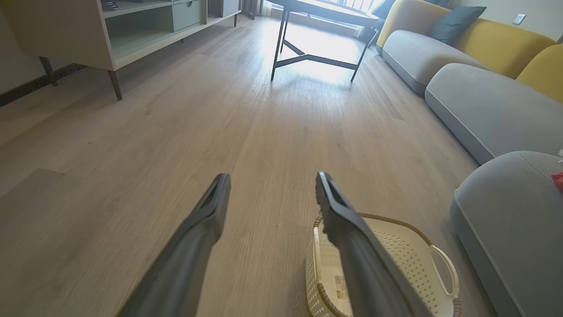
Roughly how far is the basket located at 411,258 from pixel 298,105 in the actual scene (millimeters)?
roughly 904 mm

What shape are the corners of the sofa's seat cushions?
The corners of the seat cushions are rounded.

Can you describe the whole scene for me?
This is a living room with a light wood-look floor, seen from low down between two dark gripper fingers. A grey and yellow sofa runs along the right, a cabinet on thin dark legs stands on the left, and a table with dark legs is further back near a bright window. A cream-coloured basket with handles sits on the floor close to the gripper.

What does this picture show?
It shows a gripper's view of a living room floor, with a basket nearby and a sofa, a table and a cabinet around it.

